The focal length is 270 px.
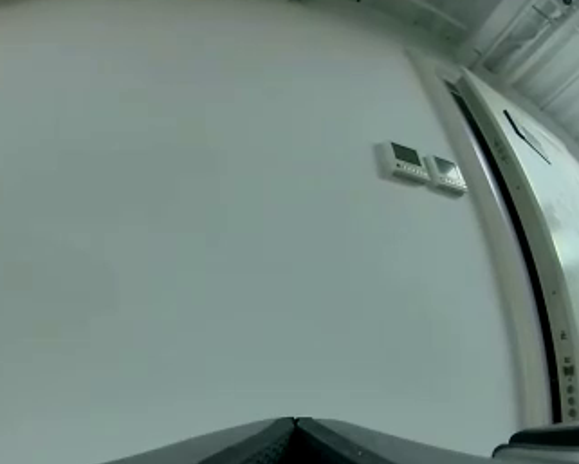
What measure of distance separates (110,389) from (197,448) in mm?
255

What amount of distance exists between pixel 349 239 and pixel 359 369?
19.1cm

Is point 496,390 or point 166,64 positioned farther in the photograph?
point 166,64

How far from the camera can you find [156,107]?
45.1 centimetres

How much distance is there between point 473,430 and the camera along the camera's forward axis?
11.92 inches

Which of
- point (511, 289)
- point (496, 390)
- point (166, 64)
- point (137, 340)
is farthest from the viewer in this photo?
point (166, 64)

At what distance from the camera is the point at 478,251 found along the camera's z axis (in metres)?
0.493

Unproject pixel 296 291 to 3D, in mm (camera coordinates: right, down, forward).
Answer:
(9, 76, 344)

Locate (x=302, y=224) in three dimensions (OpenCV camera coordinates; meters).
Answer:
(0.018, -0.011, 0.399)

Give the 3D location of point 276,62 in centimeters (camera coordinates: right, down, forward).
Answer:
(-3.0, -40.2, 61.6)

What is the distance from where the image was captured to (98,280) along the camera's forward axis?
0.941 ft

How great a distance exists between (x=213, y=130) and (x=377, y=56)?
2.177ft

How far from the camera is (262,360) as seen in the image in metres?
0.289

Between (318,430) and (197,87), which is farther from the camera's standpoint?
(197,87)

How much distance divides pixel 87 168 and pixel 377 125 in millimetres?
559

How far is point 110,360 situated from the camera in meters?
0.247

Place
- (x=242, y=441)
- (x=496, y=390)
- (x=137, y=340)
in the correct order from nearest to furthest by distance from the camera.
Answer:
(x=242, y=441), (x=137, y=340), (x=496, y=390)

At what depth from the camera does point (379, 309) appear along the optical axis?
0.363 meters

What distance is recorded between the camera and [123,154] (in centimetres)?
38.6

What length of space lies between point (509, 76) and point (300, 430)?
206.1 cm

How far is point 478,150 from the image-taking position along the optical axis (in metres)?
0.655

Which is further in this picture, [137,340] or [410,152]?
[410,152]

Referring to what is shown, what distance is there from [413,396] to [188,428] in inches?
11.66
